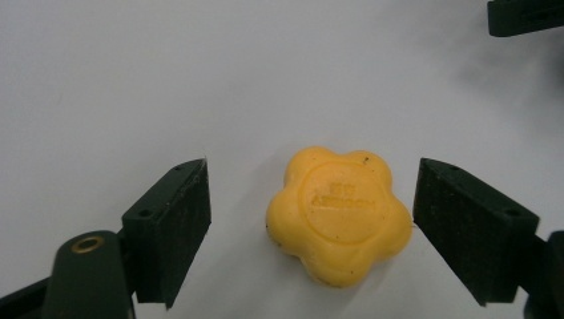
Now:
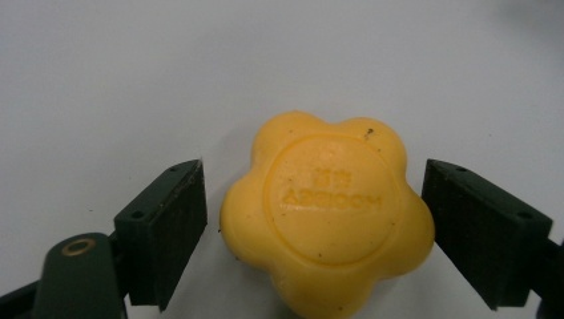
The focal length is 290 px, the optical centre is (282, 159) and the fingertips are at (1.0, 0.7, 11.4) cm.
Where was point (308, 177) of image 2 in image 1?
[327, 188]
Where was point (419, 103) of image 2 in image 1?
[402, 140]
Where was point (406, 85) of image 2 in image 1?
[392, 128]
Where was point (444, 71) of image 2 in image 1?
[420, 117]
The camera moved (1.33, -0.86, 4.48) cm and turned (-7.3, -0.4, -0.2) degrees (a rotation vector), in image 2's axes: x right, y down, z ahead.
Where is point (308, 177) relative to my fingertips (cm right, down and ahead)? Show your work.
Same point in image 1: (327, 188)
Lens distortion: small
With the camera's turn undone = (327, 188) rotated by (7.3, 0.4, 0.2) degrees = (329, 151)
Disparity in y = 151 - 177 = -26 px
Pixels from centre = 151 - 159 = -8 px
Depth = (focal length * move down - pixels from centre * move ahead) / disparity = (290 * (-0.86) - (-8) * 4.48) / (-26) = (-249.4 - (-35.84)) / (-26) = -213.56 / (-26) = 8.2 cm
Right of the camera = (x - centre x) * depth / focal length = (308 - 282) * 8.2 / 290 = 0.7 cm
Down from the camera = (y - centre y) * depth / focal length = (177 - 159) * 8.2 / 290 = 0.5 cm
From the fingertips = (right, down, depth) - fingertips = (0.7, 0.5, 8.2) - (1.0, 0.7, 11.4) = (-0.3, -0.2, -3.2) cm
If I closed now, would that point be between the fingertips? maybe
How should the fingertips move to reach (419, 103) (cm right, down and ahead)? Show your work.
Same point in image 1: (402, 140)
Lens distortion: small, but the parallax is too slight for a reliable depth
Estimated depth ≈ 13.4 cm
Right of the camera = (x - centre x) * depth / focal length = (419 - 282) * 13.4 / 290 = 6.3 cm
Down from the camera = (y - centre y) * depth / focal length = (103 - 159) * 13.4 / 290 = -2.6 cm
From the fingertips = (right, down, depth) - fingertips = (6.3, -2.6, 13.4) - (1.0, 0.7, 11.4) = (5.3, -3.3, 2.0) cm
If I closed now, would that point be between the fingertips? no
